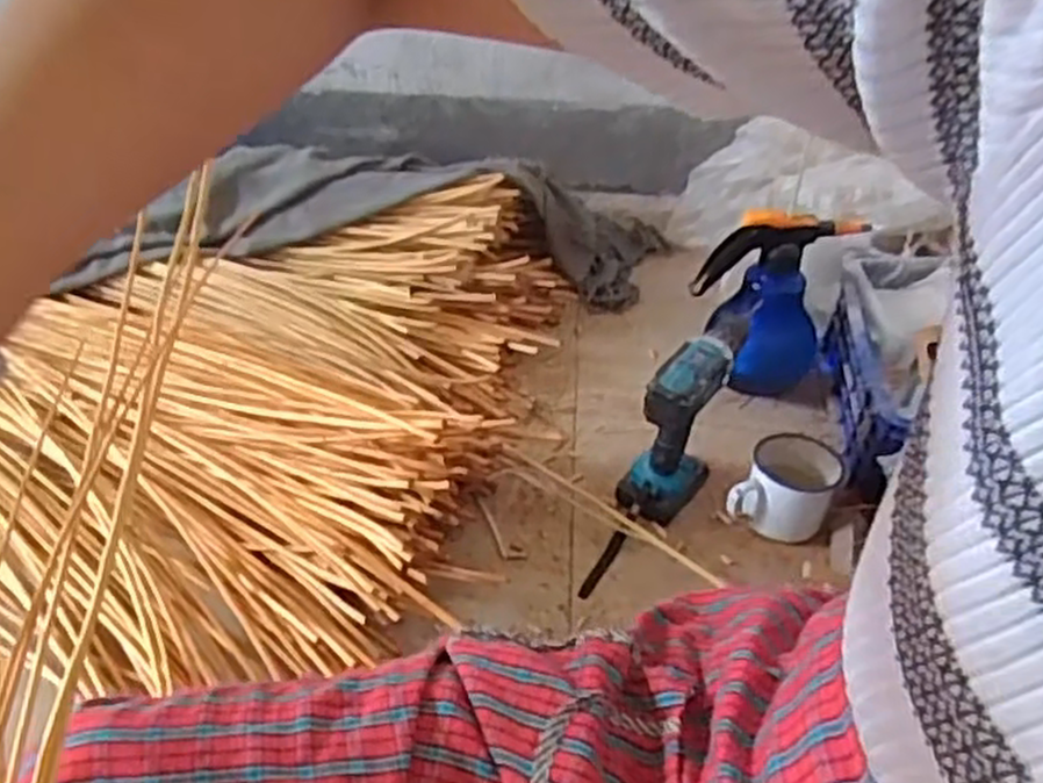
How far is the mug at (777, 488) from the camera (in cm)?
104.8
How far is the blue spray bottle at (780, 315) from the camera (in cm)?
117.9
